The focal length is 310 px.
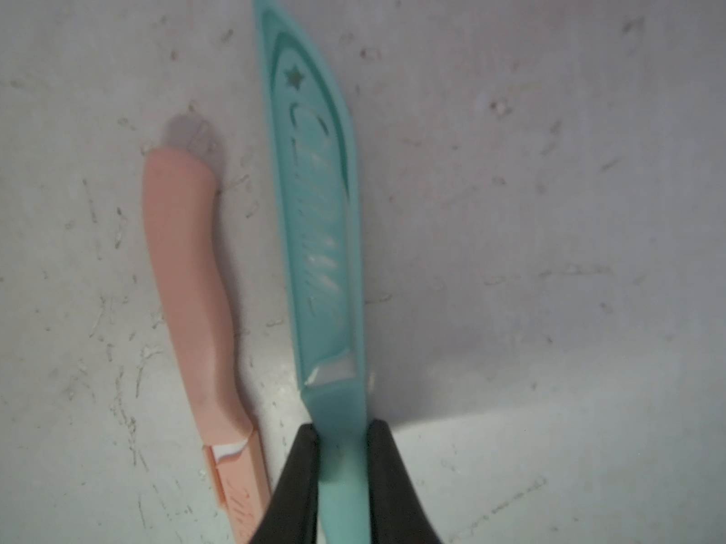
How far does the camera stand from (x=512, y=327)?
0.09 m

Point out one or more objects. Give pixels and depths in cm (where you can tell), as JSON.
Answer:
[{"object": "teal knife", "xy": [325, 235]}, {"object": "pink knife", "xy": [193, 306], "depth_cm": 8.3}]

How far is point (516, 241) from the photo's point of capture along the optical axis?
7.7 cm

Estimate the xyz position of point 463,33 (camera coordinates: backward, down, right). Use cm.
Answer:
(-6.4, -4.6, 2.1)

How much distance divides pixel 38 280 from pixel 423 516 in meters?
0.13

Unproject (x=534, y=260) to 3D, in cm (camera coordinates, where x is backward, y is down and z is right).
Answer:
(-7.9, -0.3, 4.2)

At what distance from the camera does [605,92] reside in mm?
66

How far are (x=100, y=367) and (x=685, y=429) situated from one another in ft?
0.60

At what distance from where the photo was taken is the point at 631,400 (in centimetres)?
9.0

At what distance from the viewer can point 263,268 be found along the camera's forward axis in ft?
0.28

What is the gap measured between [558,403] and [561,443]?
14mm

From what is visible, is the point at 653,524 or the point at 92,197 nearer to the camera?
the point at 92,197

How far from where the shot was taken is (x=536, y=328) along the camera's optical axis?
8.5cm

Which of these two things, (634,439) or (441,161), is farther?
(634,439)

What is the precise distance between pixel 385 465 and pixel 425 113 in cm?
7.8

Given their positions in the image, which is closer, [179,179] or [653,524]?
[179,179]

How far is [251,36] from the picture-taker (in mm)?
66

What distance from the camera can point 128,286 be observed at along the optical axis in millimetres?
91
